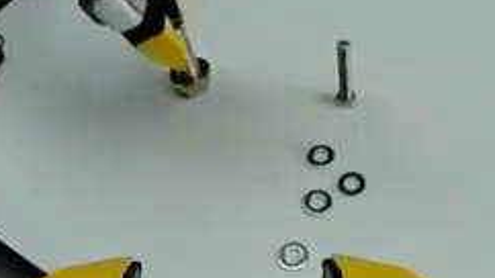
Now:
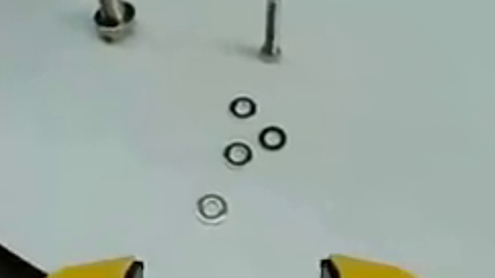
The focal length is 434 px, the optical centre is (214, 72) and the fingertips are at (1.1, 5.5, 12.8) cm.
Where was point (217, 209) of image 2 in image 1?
[298, 257]
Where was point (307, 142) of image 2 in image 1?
[386, 184]
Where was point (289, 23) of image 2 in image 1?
[360, 67]
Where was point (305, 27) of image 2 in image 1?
[378, 70]
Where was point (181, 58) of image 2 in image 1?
[256, 110]
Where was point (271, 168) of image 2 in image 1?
[351, 213]
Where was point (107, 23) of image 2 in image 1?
[182, 80]
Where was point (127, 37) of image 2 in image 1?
[203, 93]
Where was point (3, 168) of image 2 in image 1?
[84, 223]
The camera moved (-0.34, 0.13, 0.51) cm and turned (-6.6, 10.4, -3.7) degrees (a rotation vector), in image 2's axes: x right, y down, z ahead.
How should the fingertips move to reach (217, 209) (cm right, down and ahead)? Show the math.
Same point in image 1: (298, 257)
Lens distortion: too large to triangulate
Depth ≈ 26.2 cm
Right of the camera ≈ 0.2 cm
Down from the camera ≈ 8.6 cm
Offset = (right, down, depth) - fingertips = (0.2, 8.6, 26.2) - (1.1, 5.5, 12.8) = (-0.9, 3.1, 13.4) cm
Is that point where the fingertips would close? no
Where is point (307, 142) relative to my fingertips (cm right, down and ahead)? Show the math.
Same point in image 1: (386, 184)
Lens distortion: too large to triangulate
Depth ≈ 28.9 cm
Right of the camera ≈ 6.4 cm
Down from the camera ≈ 4.8 cm
Offset = (right, down, depth) - fingertips = (6.4, 4.8, 28.9) - (1.1, 5.5, 12.8) = (5.3, -0.7, 16.1) cm
Is that point where the fingertips would close? no
